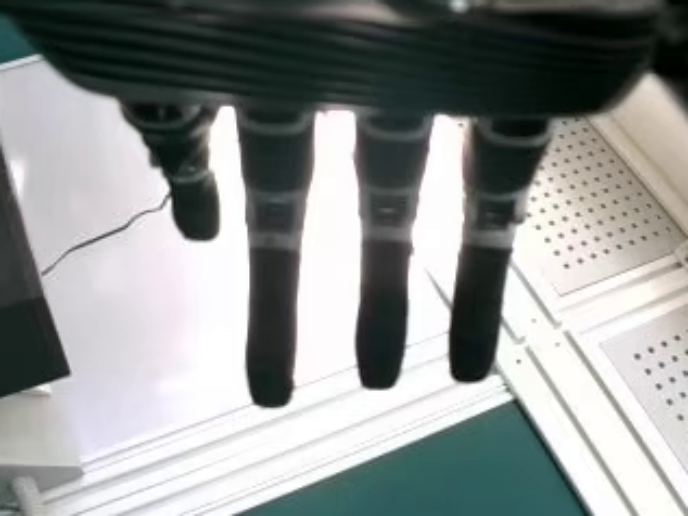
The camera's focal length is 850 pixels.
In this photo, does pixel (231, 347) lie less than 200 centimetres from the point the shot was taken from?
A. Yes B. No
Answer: A
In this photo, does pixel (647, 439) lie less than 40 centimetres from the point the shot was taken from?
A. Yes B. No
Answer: B
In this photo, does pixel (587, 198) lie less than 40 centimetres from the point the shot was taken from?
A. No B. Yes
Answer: A
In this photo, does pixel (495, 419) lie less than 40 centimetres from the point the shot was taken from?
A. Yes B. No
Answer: B
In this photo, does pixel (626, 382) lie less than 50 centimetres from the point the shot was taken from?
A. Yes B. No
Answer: B
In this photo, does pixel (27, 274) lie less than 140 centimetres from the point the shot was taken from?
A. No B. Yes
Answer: B
